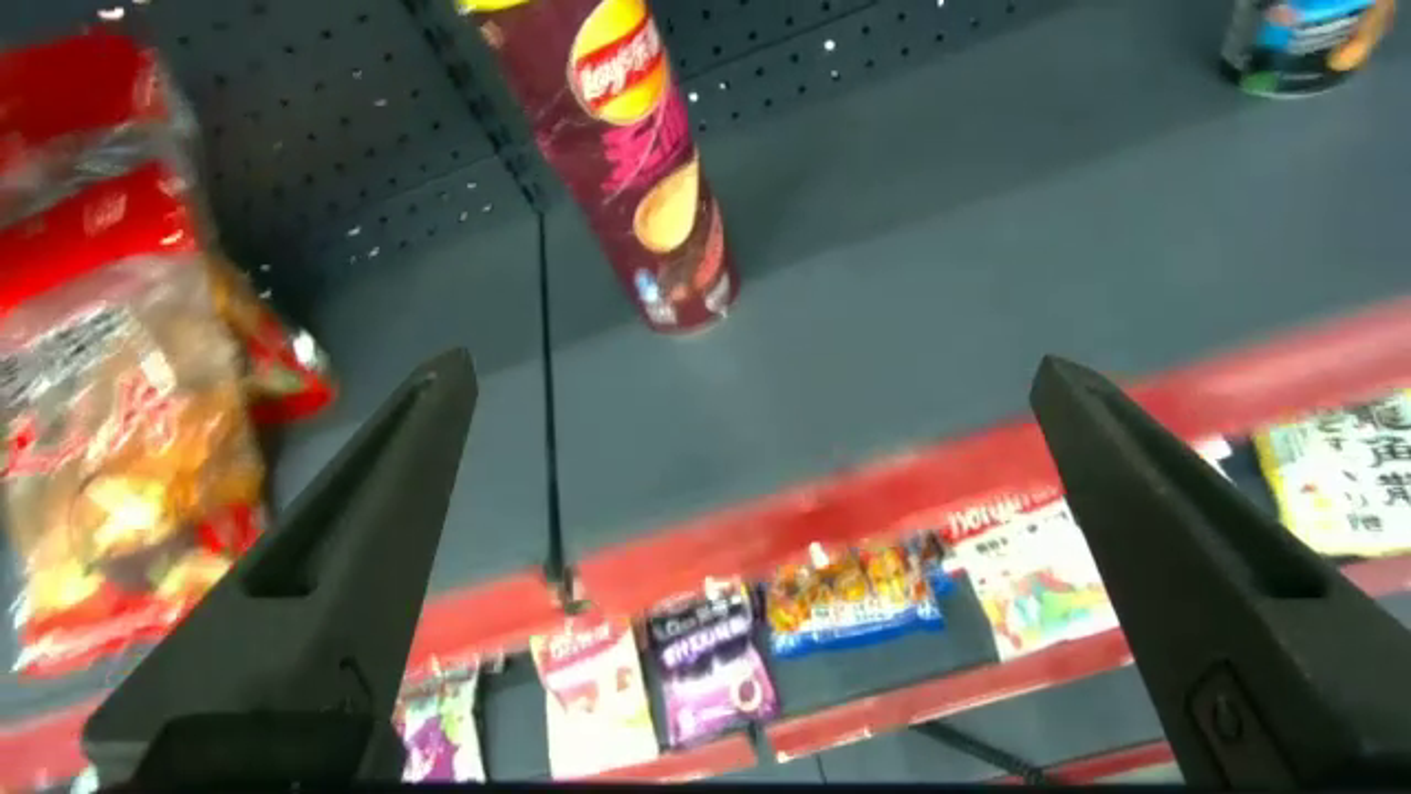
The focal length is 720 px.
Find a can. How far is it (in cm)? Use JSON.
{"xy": [580, 51], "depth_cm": 28.4}
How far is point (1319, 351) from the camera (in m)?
0.309
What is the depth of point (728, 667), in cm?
70.5
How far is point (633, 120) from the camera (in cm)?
30.8
